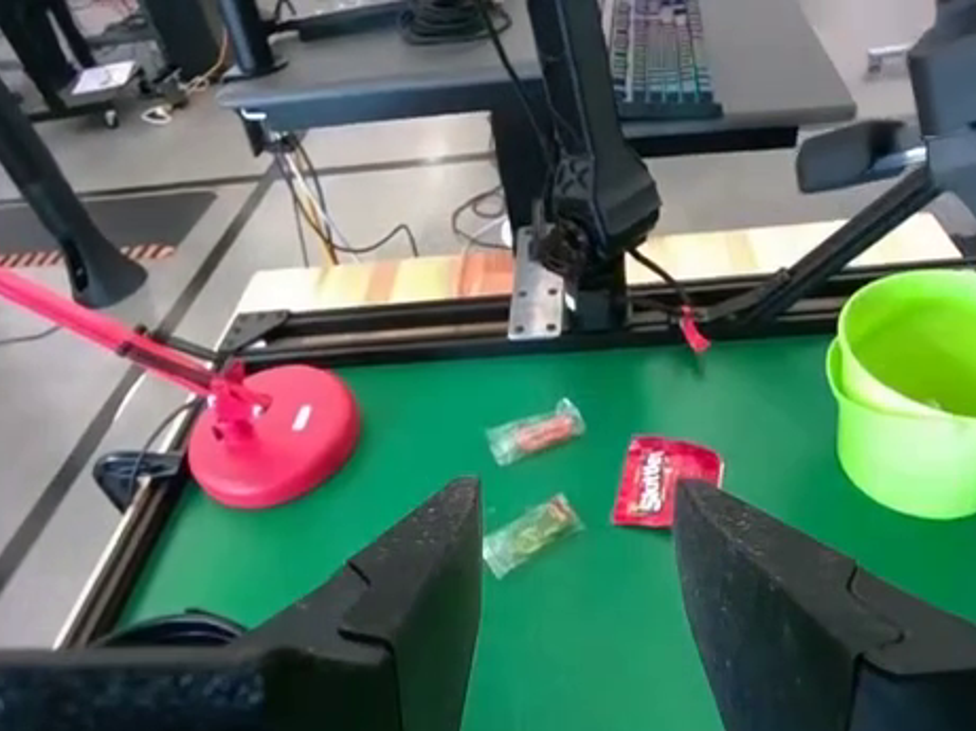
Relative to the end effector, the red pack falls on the right.
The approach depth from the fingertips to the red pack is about 382 mm.
